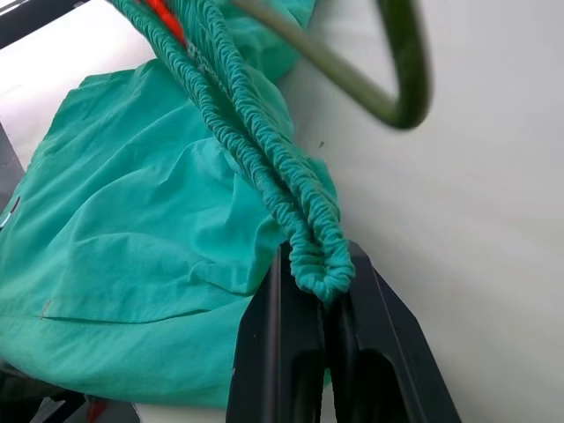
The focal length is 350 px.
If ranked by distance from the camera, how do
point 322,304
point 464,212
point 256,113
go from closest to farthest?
1. point 322,304
2. point 256,113
3. point 464,212

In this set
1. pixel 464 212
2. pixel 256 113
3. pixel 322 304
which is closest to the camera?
pixel 322 304

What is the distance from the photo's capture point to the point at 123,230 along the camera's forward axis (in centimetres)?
17.4

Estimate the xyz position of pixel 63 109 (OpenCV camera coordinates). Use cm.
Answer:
(-16.7, -8.0, 26.2)

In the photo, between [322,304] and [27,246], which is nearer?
[322,304]

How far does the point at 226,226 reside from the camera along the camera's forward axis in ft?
0.485

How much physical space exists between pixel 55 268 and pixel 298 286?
0.160 meters

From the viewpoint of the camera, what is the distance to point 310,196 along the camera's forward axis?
0.074 m

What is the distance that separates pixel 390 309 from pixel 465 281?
0.282ft

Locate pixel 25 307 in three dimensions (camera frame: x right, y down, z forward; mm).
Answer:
(-125, 46, 167)

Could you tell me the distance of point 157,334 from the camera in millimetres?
135

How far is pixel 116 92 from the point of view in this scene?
26.4cm

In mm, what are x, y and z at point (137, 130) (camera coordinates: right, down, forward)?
(-95, -55, 228)

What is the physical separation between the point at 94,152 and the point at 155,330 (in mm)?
147

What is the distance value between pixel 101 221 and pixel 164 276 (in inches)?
2.20

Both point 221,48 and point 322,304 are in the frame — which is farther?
point 221,48

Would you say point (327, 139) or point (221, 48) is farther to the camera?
point (327, 139)

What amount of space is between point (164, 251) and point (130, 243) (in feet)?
0.070

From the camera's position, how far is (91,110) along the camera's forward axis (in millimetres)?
262

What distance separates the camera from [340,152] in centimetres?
17.9

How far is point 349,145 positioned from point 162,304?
0.117 metres

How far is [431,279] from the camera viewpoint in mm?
138

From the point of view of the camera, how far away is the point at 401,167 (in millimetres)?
168
